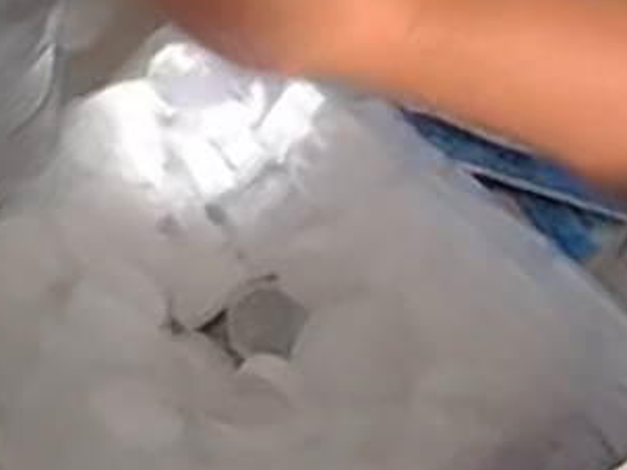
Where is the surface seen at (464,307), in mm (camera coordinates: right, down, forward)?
(48, 23, 498)

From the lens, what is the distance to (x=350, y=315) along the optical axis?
519 mm

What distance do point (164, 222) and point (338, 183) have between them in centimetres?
6.2

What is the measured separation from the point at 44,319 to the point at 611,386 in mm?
188

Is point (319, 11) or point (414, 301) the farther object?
point (414, 301)

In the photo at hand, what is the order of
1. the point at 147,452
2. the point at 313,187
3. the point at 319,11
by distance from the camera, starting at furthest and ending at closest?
the point at 313,187, the point at 147,452, the point at 319,11

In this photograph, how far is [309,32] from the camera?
0.386 m

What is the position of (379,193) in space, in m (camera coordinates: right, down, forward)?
(0.022, -0.014, 0.518)

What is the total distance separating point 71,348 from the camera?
1.613ft

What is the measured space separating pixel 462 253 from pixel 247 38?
5.70 inches

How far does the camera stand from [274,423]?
507 millimetres

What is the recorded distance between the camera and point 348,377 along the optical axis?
513 mm

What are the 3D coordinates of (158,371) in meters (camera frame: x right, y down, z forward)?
(-0.051, 0.045, 0.496)

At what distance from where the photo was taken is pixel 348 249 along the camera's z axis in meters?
0.526

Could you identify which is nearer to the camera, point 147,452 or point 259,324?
point 147,452

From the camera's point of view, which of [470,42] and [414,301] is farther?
[414,301]

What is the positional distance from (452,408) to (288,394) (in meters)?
0.057

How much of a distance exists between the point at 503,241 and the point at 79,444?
154mm

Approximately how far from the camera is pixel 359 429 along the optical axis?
50.3cm

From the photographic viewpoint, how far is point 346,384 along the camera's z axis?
51.3 cm

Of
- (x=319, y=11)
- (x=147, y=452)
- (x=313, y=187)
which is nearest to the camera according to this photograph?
(x=319, y=11)

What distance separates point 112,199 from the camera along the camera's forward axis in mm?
527

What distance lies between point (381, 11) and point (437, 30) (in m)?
0.015
